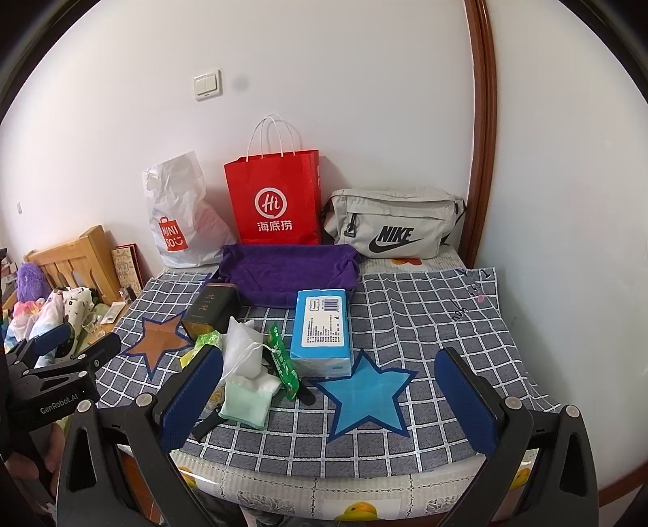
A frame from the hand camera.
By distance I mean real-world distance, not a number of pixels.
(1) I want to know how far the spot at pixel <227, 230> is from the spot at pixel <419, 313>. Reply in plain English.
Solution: Roughly 0.547 m.
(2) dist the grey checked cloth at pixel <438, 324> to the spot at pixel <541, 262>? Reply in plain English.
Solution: I get 0.305 m.
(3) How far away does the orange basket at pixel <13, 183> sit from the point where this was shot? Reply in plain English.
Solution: I'd need a view that shows the orange basket, and this one doesn't.
